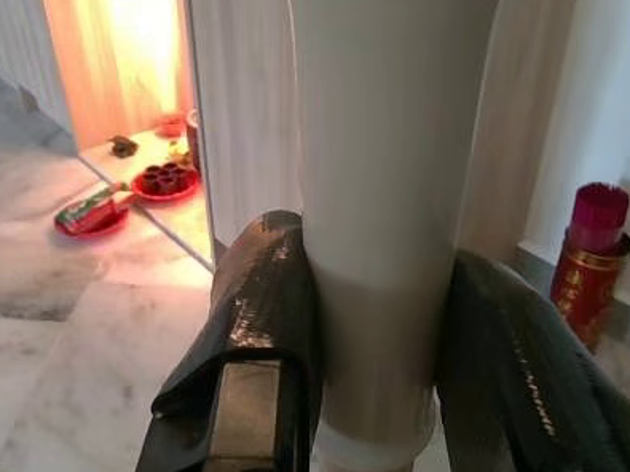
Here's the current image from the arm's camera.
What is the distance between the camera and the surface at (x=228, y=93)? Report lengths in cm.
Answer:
101.9 centimeters
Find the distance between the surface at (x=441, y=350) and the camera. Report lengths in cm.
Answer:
9.3 centimeters
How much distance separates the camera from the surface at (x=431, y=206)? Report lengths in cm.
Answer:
7.6 centimeters
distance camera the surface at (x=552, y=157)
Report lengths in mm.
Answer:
1134 millimeters
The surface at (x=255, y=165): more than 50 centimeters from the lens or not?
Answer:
yes
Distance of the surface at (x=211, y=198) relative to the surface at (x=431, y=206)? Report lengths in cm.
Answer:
115.5 centimeters
